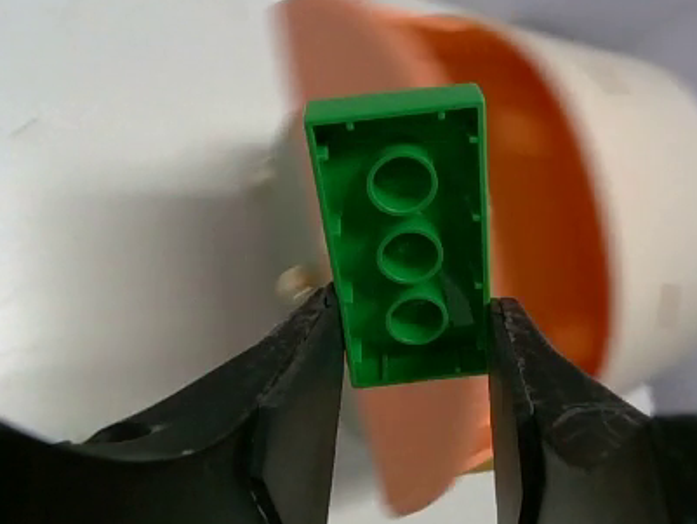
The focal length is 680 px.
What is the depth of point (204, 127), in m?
0.45
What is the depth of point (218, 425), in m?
0.08
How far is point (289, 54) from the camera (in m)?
0.29
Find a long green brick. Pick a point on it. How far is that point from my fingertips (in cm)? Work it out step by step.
Where the fingertips would meet: at (417, 309), depth ≈ 14.9 cm
Long green brick: at (398, 157), depth ≈ 12.5 cm
Ahead = object depth - fingertip depth = 12.5 - 14.9 = -2.4 cm
Right of the fingertips ≈ -0.3 cm
Down from the fingertips ≈ -3.1 cm
Total distance = √(ahead² + right² + down²) = √((-2.4)² + (-0.3)² + (-3.1)²) = 3.9 cm
